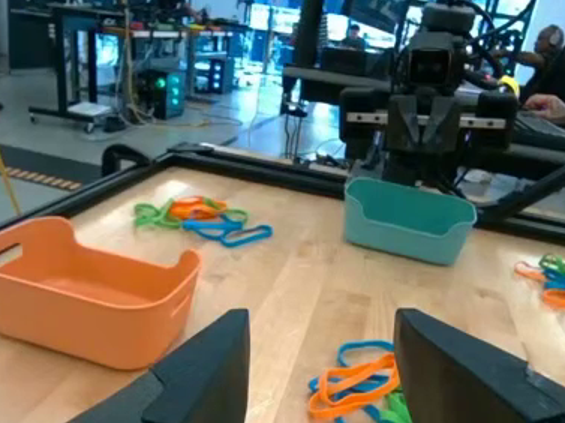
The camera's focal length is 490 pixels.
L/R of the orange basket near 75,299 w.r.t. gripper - Left
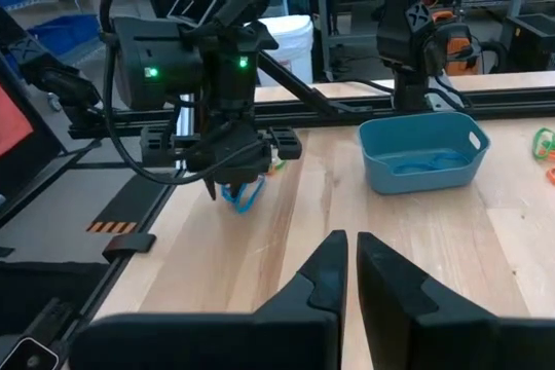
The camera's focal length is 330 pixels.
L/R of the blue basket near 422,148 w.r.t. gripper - Right
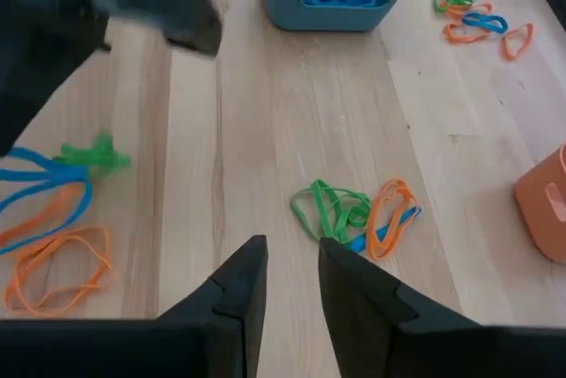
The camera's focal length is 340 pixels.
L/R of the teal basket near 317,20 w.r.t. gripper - Right
